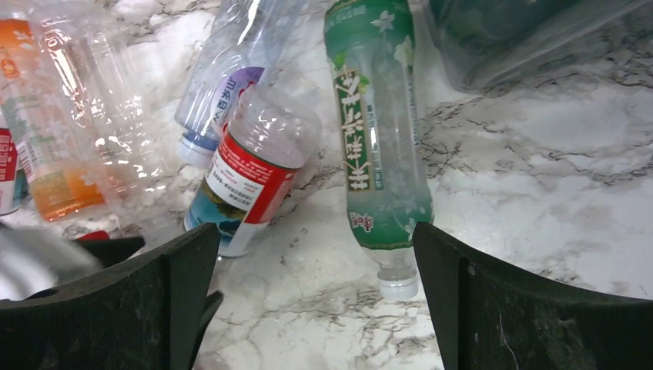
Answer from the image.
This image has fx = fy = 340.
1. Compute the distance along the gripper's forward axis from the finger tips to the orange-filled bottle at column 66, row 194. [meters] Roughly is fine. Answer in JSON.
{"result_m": 0.10}
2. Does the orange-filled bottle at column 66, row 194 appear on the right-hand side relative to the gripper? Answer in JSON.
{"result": false}
